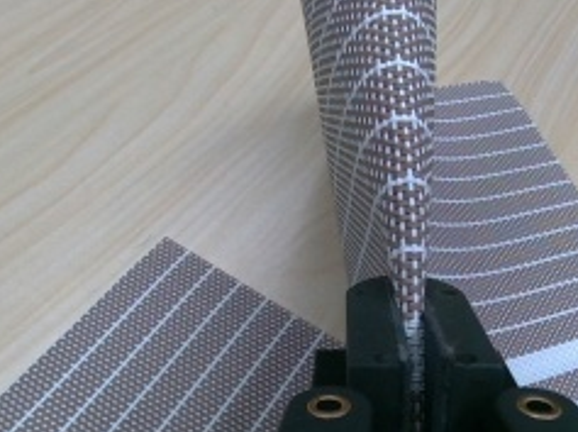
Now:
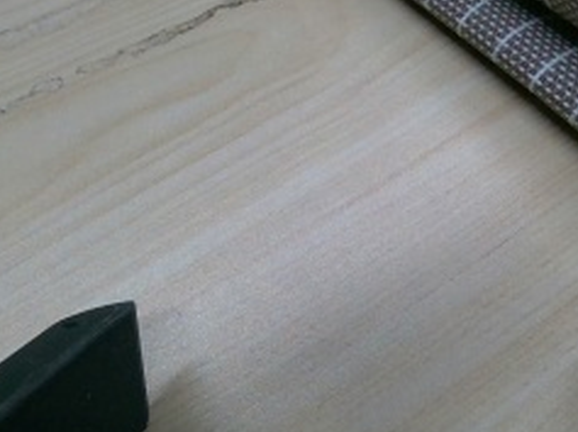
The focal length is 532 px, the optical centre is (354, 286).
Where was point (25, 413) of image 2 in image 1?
on the gripper
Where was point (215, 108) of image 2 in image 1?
out of view
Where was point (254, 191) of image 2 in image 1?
out of view
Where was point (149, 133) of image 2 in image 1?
out of view
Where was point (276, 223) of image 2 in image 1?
out of view
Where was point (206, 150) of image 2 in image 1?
out of view
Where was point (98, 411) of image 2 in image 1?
on the gripper
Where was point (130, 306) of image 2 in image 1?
on the gripper
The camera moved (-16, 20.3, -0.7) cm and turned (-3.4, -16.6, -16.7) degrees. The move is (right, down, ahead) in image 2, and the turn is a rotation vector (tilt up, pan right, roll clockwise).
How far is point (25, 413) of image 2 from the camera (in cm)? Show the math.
Match in image 1: it moves with the camera, so can't triangulate
Estimated depth ≈ 5.8 cm
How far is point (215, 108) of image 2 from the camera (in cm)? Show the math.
Match in image 1: out of view, so can't triangulate
Estimated depth ≈ 13.0 cm
